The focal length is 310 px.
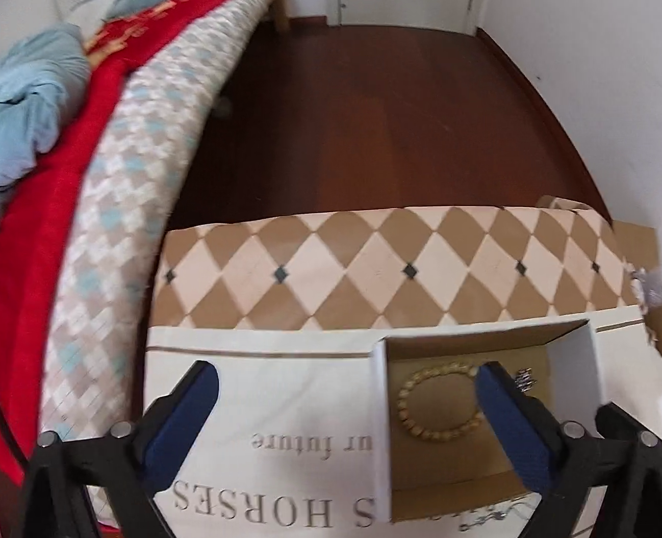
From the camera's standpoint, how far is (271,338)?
26.6cm

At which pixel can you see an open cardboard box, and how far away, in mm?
(383, 415), 171 mm

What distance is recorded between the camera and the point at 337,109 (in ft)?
3.54

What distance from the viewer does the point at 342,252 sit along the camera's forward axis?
298 mm

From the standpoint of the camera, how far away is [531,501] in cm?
18.1

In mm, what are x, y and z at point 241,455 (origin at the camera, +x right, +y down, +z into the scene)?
(-77, 156, 222)

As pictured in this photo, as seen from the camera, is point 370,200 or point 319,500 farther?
point 370,200

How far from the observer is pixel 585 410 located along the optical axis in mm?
171

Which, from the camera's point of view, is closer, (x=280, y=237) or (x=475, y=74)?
(x=280, y=237)

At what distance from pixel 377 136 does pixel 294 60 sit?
72.2cm

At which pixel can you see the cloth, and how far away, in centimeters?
(266, 410), 23.9 centimeters

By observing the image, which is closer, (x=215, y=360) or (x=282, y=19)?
(x=215, y=360)

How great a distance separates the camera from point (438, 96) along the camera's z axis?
111.5cm

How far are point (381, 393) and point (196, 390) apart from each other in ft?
0.40

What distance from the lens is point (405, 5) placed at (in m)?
1.34

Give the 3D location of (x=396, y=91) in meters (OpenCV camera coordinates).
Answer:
(0.264, -0.737, 1.128)

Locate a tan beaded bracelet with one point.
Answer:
(437, 408)

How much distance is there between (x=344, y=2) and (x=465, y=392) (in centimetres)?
201.4

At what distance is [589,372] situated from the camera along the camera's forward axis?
0.574ft

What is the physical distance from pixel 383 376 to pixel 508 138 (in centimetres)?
119.7
